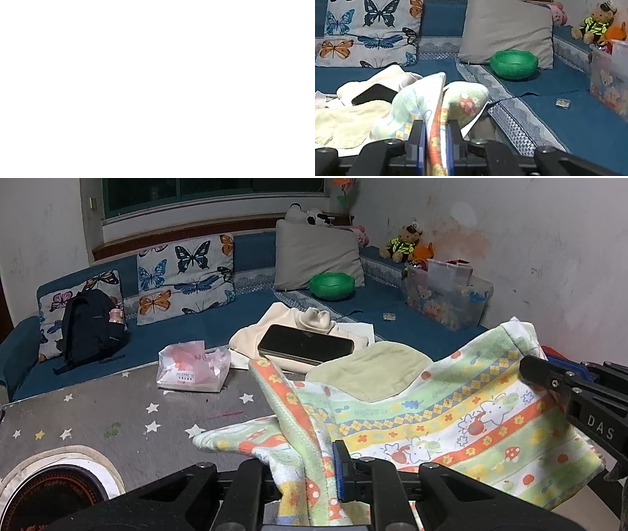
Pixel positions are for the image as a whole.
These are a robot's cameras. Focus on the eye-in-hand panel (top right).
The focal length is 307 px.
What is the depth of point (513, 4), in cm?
191.5
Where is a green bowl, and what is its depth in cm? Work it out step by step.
Pixel: (512, 63)
Opposite edges: (489, 65), (537, 65)
Size in the image = 537 - 489 = 48 px
Physical size ≈ 26.8 cm
Distance = focal length · physical size / size in the image = 307 · 26.8 / 48 = 171.4 cm
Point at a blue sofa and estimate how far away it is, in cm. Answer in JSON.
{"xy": [599, 122], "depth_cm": 110.7}
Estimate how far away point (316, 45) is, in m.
1.832
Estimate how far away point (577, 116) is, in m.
1.166
